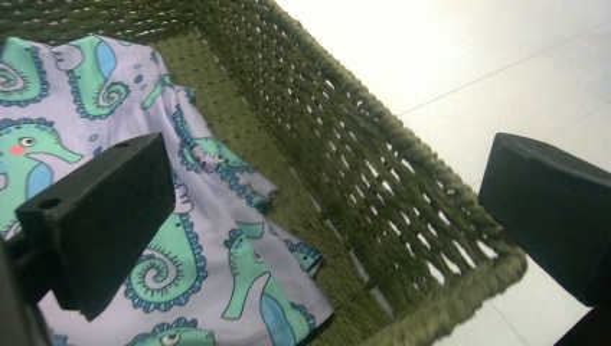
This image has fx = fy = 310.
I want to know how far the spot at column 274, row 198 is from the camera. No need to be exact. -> The depth is 24 centimeters.
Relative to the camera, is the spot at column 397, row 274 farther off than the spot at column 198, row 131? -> no
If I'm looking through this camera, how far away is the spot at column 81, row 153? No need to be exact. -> Roughly 23 centimeters.
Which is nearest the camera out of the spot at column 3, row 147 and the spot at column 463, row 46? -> The nearer one is the spot at column 3, row 147.
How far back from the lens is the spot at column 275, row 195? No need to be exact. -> Around 24 centimeters.
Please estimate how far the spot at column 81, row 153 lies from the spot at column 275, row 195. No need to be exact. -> ~15 centimeters
